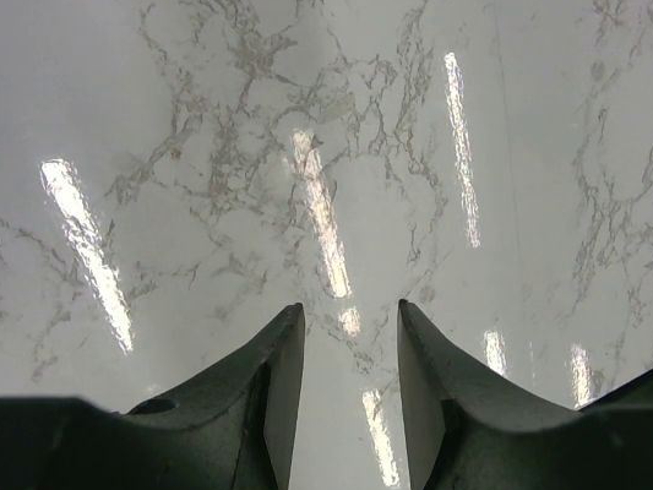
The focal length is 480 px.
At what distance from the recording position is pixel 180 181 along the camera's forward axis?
249 millimetres

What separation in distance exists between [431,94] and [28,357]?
0.851 feet

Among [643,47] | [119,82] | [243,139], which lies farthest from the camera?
[643,47]

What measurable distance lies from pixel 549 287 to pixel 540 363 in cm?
6.6

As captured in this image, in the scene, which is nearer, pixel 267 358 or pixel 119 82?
pixel 267 358

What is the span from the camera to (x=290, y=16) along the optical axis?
0.247 meters

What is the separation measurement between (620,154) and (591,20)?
0.101m

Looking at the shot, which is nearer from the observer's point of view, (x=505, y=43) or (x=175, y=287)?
(x=175, y=287)

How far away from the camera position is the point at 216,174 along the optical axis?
10.01 inches

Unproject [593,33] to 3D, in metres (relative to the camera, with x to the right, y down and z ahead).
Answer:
(0.179, -0.142, 0.312)

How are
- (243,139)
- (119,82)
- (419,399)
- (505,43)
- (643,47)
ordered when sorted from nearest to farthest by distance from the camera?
(419,399) < (119,82) < (243,139) < (505,43) < (643,47)

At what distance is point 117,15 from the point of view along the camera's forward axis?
22.2cm

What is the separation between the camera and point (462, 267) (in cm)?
32.4

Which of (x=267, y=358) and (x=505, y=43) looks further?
(x=505, y=43)

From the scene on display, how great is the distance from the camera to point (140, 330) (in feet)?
0.858

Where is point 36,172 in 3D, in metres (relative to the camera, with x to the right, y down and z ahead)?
(-0.133, -0.033, 0.227)

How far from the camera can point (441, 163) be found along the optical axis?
0.976 ft

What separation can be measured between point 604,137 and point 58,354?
375 mm

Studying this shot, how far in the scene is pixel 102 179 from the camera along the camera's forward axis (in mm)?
237

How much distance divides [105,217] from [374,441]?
230 mm

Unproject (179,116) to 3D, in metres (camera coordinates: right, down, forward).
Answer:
(-0.072, -0.063, 0.242)

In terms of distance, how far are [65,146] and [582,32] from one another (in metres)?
0.316

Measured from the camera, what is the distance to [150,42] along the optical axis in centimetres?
22.9
